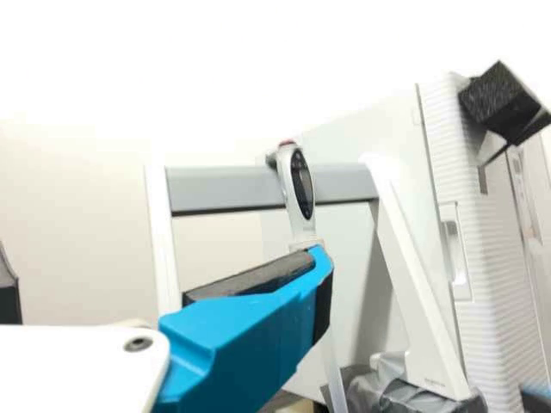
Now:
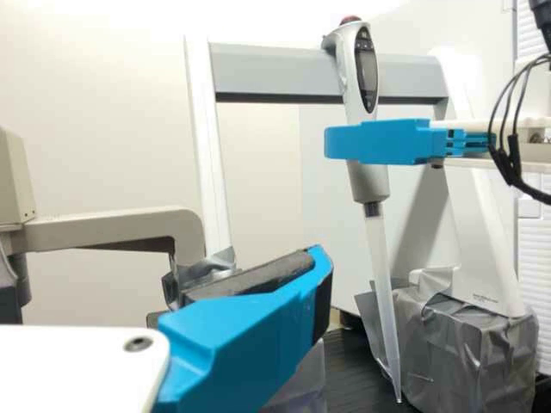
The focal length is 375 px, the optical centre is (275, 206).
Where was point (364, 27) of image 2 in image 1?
[298, 150]
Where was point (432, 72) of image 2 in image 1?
[363, 176]
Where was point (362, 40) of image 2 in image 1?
[296, 160]
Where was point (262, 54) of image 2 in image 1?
[212, 175]
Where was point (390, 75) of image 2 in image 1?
[324, 183]
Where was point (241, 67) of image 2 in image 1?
[194, 187]
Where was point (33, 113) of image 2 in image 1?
[1, 220]
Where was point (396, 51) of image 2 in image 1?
[335, 155]
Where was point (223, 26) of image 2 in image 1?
[187, 130]
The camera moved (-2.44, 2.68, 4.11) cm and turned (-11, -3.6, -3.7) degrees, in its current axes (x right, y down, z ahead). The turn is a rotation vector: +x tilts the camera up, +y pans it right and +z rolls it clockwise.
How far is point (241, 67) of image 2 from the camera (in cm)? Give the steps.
Match in image 1: (194, 187)
Lens distortion: small
Without the rotation = (194, 187) rotated by (11, 3.6, 3.7) degrees = (220, 109)
Shift in y = 109 − 67 = 42 px
Pixels from centre = 109 − 206 = -97 px
Depth = (focal length × move down − pixels from centre × move ahead) / shift = (375 × 2.68 − (-97) × 4.11) / 42 = (1005 − (-398.67)) / 42 = 1403.67 / 42 = 33.4 cm
